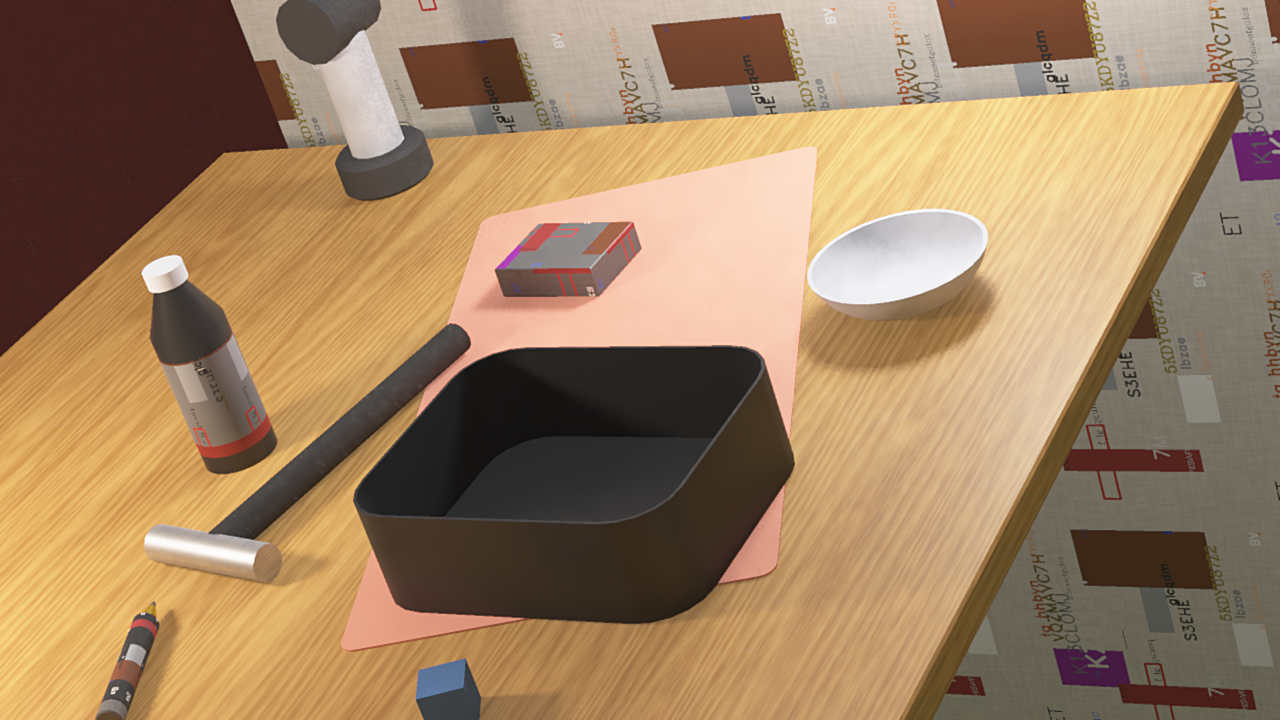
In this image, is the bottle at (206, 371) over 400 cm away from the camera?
No.
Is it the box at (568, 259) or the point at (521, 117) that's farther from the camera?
Looks like the point at (521, 117).
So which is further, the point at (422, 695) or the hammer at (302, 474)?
The hammer at (302, 474) is further away.
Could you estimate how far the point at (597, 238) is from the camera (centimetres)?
Somewhere near 201 cm.
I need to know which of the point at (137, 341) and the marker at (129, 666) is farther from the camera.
I think the point at (137, 341).
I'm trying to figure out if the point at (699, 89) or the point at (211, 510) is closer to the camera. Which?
I'd say the point at (211, 510).
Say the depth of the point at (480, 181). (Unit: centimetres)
Estimated at 224 cm.
